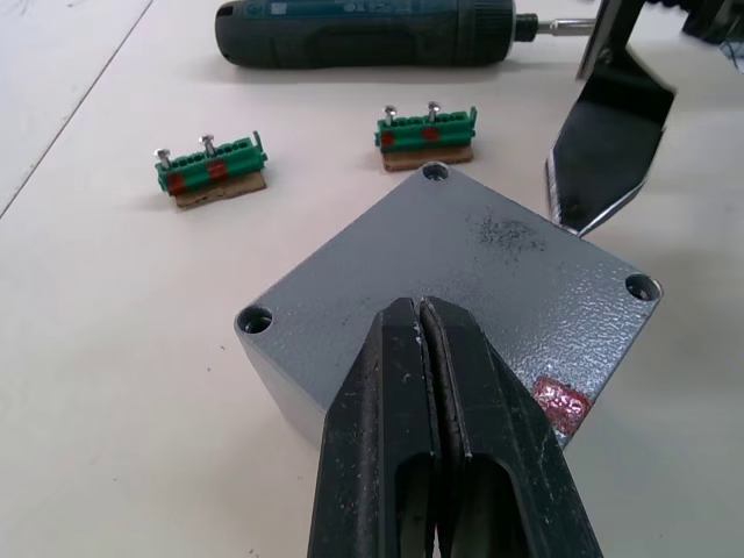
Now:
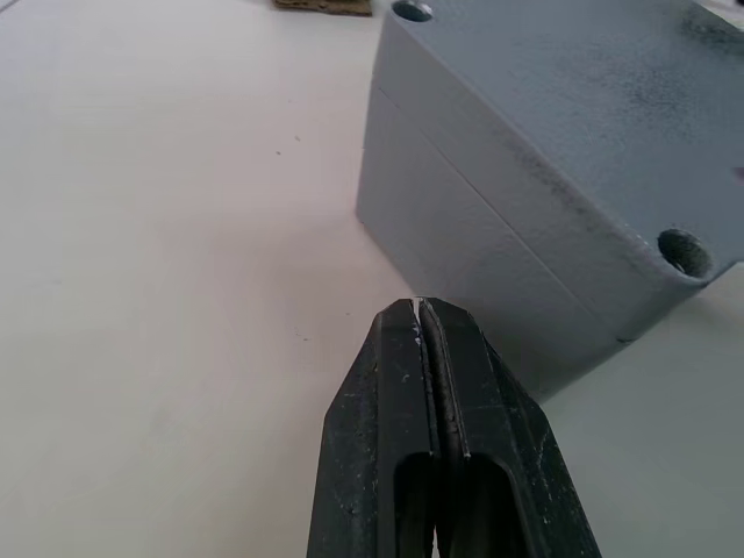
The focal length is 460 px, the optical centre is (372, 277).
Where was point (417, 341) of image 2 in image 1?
on the gripper
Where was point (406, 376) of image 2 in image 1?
on the gripper
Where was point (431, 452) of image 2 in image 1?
on the gripper
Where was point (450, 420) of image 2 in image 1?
on the gripper
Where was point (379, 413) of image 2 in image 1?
on the gripper
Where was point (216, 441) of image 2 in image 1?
out of view
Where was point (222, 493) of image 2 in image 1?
out of view
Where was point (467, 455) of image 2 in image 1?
on the gripper
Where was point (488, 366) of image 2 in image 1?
on the gripper
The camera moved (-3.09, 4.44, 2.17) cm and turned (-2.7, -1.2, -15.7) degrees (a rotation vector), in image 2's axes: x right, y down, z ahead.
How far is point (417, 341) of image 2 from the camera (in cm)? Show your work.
In image 1: it moves with the camera, so can't triangulate
Depth by eye ≈ 7.5 cm
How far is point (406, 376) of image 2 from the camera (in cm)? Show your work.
In image 1: it moves with the camera, so can't triangulate
Depth by eye ≈ 6.7 cm
